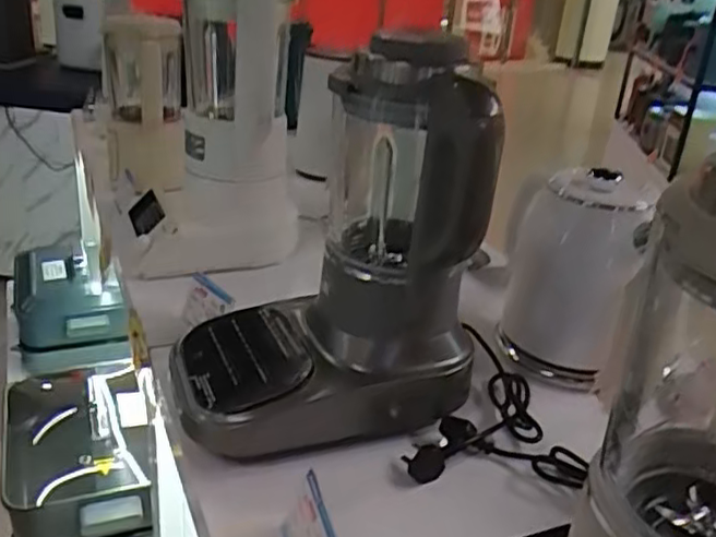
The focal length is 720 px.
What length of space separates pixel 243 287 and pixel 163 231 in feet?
0.514

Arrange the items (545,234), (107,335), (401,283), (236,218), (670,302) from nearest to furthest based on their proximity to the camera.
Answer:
1. (670,302)
2. (401,283)
3. (545,234)
4. (236,218)
5. (107,335)

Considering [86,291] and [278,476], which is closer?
[278,476]

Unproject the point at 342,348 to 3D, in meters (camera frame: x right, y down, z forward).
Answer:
(-0.016, 0.080, 0.718)

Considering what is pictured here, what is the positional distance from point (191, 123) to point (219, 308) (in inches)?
13.11

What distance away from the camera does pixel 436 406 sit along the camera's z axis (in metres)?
0.720

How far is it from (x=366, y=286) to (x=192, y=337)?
0.657 ft

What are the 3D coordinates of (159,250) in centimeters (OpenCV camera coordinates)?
(-27.7, -2.5, 100.1)

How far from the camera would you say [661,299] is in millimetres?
394

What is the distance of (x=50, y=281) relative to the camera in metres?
1.519

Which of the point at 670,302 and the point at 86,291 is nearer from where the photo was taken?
the point at 670,302

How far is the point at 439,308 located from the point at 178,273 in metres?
0.473

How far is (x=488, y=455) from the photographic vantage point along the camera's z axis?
704mm

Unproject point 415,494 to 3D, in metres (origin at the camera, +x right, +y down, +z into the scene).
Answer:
(0.052, 0.206, 0.652)

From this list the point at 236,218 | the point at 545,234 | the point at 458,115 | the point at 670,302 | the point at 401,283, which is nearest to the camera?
the point at 670,302

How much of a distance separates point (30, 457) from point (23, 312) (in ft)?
1.148

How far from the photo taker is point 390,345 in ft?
2.304

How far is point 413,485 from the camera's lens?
26.48 inches

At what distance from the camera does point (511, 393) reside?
0.794 metres

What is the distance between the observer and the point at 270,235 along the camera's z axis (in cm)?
104.8

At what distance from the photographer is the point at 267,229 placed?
1040 millimetres

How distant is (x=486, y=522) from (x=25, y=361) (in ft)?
3.910

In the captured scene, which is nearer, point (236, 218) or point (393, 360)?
point (393, 360)
